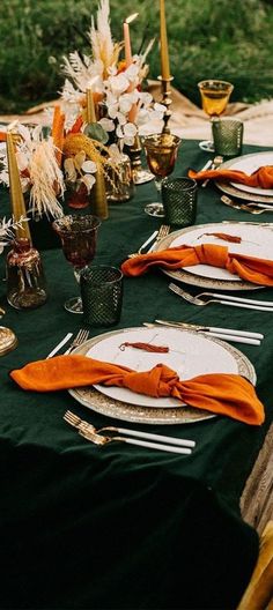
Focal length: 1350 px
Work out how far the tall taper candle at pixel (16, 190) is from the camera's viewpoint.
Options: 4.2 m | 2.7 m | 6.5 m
2.7 m

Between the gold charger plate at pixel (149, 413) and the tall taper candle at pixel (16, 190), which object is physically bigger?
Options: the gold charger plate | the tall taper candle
the gold charger plate

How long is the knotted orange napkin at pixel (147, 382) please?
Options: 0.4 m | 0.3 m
0.4 m

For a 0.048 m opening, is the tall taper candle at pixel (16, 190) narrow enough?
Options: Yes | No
Yes

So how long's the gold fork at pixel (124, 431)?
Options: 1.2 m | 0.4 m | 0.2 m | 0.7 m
0.2 m

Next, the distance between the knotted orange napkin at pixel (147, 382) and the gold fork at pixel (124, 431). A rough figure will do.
0.1 m

